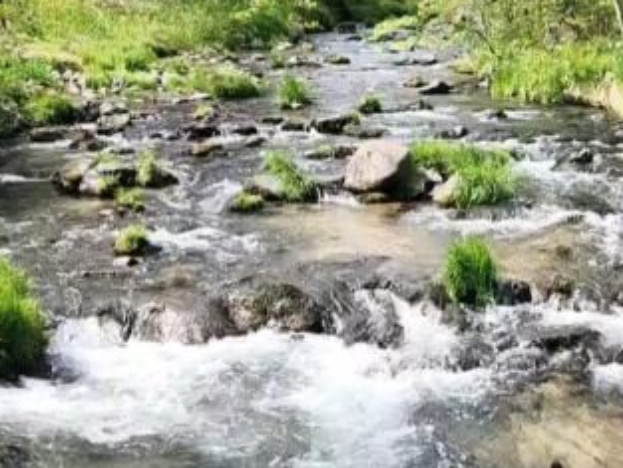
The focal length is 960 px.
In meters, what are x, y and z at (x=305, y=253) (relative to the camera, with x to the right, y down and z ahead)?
(-0.07, 0.24, 11.29)

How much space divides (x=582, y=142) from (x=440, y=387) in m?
9.44

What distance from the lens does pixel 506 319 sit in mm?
9315

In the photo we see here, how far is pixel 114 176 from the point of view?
14.4 meters

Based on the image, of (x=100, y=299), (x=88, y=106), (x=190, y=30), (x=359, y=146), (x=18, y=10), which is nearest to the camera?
(x=18, y=10)

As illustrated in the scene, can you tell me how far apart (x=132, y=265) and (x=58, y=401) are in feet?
9.76

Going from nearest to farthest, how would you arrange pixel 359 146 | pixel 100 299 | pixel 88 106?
pixel 100 299 → pixel 359 146 → pixel 88 106

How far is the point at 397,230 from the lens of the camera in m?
12.1

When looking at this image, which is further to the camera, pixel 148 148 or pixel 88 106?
pixel 88 106

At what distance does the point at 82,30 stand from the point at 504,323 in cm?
2036

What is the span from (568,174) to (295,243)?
5069mm

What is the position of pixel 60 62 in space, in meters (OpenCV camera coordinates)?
(-5.99, -4.08, 23.49)

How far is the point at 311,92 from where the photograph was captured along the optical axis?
22.8 meters

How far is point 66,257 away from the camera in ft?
37.3

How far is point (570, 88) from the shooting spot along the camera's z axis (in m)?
20.9

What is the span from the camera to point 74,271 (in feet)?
35.5

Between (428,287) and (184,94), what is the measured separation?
13813 mm

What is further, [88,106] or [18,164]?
[88,106]

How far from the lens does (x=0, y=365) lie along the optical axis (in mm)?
8399

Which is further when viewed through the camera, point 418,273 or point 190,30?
point 190,30

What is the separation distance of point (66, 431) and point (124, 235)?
406 cm

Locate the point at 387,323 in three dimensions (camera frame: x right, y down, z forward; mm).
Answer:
(746, 882, 9371)

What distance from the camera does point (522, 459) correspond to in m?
7.01
